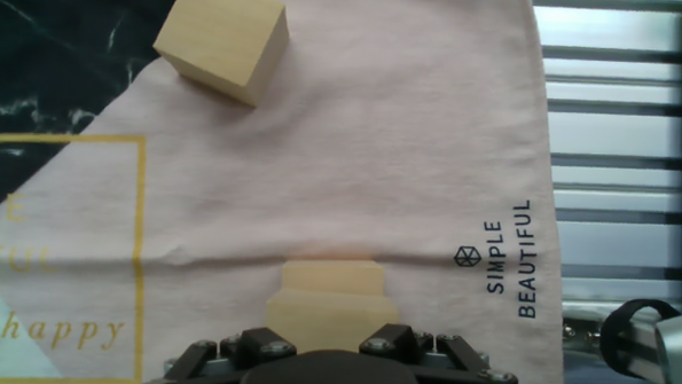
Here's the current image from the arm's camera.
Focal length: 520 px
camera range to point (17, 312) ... 14 inches.
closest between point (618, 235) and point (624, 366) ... Point (624, 366).
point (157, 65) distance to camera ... 14 inches.
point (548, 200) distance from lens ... 15 inches.
